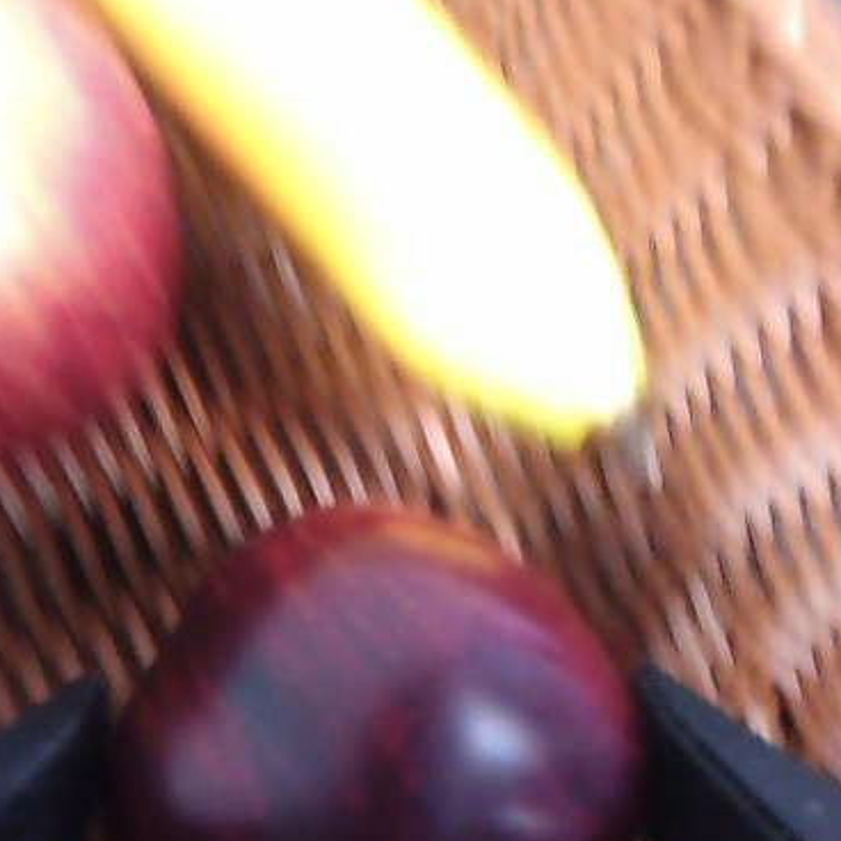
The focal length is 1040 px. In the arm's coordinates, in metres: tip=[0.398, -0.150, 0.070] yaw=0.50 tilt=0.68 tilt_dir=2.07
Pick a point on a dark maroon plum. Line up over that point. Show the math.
Dark maroon plum: pixel (378, 746)
Going straight down, the gripper lands at: (380, 701)
Offset right in the picture ≈ 0.000 m
Offset up in the picture ≈ -0.007 m
Picture right, in the arm's axes = (cos(yaw), sin(yaw)) = (cos(0.50), sin(0.50)) = (0.878, 0.479)
Picture up, in the arm's axes = (-sin(yaw), cos(yaw)) = (-0.479, 0.878)
Move = offset right · picture right + offset up · picture up = 0.000 · (0.878, 0.479) + (-0.007) · (-0.479, 0.878) = (0.003, -0.006) m
Target = tip + move = (0.398, -0.150) + (0.003, -0.006) = (0.401, -0.156) m
Length of the move = √(0.003² + (-0.006)²) = 0.007 m
Lined up already (within 0.02 m)? 0.007 < 0.02, so yes
